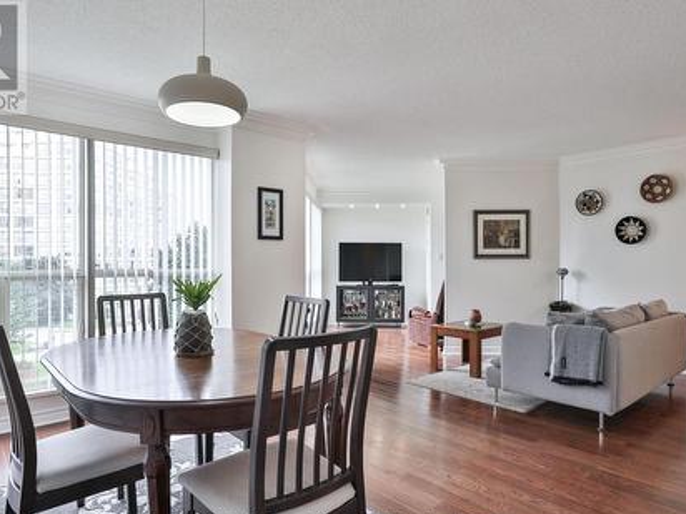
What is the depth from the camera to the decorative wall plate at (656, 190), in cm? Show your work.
Edge pixels: (639, 188), (674, 188)
True span parallel to the image plane ≈ 36.6 cm
Apparent span = 674 − 639 = 35 px
Focal length ≈ 450 px
Depth = focal length × true span / apparent span = 450 × 36.6 / 35 = 470.6 cm
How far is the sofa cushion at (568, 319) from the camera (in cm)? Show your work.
Edge pixels: (545, 318), (585, 318)
True span parallel to the image plane ≈ 28.6 cm
Apparent span = 585 − 545 = 40 px
Depth = focal length × true span / apparent span = 450 × 28.6 / 40 = 321.8 cm
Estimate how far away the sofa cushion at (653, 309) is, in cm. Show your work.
Edge pixels: (644, 313), (667, 304)
True span parallel to the image plane ≈ 20.6 cm
Apparent span = √((667 − 644)² + (313 − 304)²) = 25 px
Depth = focal length × true span / apparent span = 450 × 20.6 / 25 = 370.8 cm
